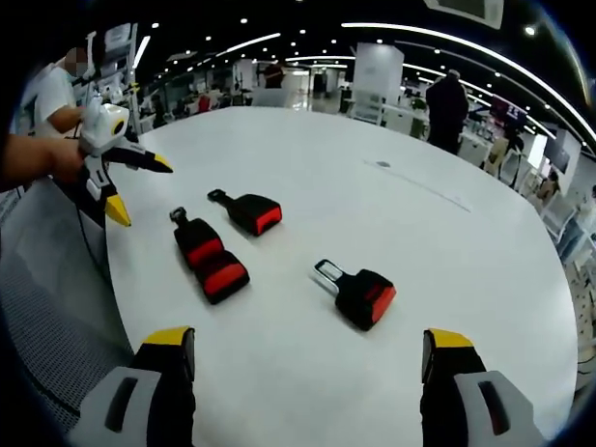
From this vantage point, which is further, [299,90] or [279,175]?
[299,90]

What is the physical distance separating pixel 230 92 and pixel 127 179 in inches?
227.91

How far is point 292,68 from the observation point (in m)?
5.409

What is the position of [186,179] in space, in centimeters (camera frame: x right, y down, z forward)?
(-25.4, -10.4, 41.4)

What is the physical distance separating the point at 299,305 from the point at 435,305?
0.536ft

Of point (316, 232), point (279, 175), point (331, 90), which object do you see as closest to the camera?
point (316, 232)

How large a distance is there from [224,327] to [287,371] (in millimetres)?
73

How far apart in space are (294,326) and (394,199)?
1.018 ft

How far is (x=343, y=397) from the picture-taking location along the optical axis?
0.123 meters

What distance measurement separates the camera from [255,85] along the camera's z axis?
5386 mm

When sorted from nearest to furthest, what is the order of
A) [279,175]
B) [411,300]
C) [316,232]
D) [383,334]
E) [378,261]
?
[383,334] → [411,300] → [378,261] → [316,232] → [279,175]

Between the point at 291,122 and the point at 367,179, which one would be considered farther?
the point at 291,122

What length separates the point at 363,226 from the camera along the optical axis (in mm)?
300

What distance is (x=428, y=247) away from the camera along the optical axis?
0.879ft

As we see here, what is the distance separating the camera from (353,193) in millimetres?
375

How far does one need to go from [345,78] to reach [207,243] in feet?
21.522

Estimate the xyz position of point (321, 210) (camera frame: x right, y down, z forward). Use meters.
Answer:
(0.037, -0.020, 0.324)

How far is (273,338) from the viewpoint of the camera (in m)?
0.168

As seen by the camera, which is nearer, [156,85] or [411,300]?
[411,300]

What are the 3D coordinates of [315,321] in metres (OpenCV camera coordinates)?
(0.017, 0.096, 0.183)

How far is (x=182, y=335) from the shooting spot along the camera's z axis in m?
0.087

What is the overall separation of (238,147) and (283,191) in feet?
1.042

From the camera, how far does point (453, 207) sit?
37.6 centimetres
